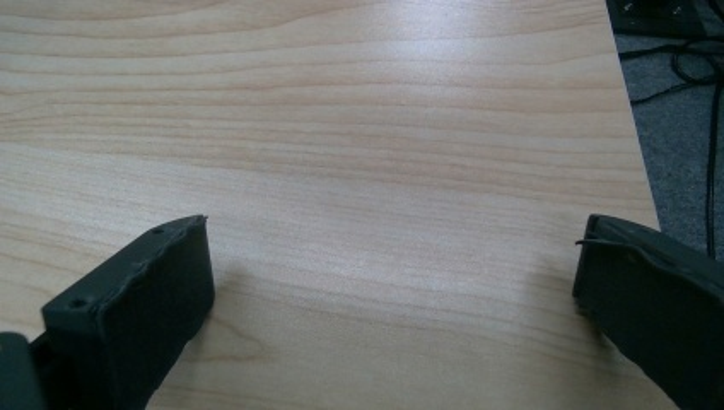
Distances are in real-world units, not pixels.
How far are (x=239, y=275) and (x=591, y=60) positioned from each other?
0.472 feet

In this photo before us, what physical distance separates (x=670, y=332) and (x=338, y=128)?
9.7cm

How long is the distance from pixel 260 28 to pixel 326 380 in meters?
0.128

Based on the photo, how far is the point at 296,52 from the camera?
0.139 m

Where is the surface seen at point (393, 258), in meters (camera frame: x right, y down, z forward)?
(0.009, 0.015, 0.103)

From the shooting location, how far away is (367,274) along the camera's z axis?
0.101 meters

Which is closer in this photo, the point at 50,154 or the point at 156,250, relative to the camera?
the point at 156,250

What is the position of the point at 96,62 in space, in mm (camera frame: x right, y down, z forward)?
(-98, -53, 137)

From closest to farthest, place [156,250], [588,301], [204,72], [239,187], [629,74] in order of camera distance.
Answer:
1. [156,250]
2. [588,301]
3. [239,187]
4. [204,72]
5. [629,74]

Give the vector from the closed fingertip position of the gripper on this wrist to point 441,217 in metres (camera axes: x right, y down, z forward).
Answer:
(0.015, -0.003, -0.004)

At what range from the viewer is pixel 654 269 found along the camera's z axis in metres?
0.065

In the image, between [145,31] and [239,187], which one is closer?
[239,187]

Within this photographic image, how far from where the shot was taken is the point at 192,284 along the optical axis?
0.076 meters

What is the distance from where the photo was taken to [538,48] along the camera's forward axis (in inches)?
5.50

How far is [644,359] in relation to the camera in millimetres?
68

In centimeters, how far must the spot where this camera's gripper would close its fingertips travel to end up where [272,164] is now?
4.2

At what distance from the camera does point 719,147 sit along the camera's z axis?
1.007m

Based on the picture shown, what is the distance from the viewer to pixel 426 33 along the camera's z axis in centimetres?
14.4

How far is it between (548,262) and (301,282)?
0.068 metres

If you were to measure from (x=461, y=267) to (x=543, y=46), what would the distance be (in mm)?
96

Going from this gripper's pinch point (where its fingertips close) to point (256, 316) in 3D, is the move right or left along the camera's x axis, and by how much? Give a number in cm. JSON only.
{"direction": "left", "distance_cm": 3.6}

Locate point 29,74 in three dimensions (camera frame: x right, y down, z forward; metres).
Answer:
(-0.120, -0.047, 0.134)

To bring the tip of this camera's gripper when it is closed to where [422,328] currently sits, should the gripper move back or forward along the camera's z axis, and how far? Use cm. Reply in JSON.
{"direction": "back", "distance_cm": 1.8}

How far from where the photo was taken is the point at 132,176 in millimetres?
115

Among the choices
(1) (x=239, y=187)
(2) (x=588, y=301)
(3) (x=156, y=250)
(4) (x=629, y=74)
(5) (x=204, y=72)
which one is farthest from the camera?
(4) (x=629, y=74)

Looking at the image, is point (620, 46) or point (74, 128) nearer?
point (74, 128)
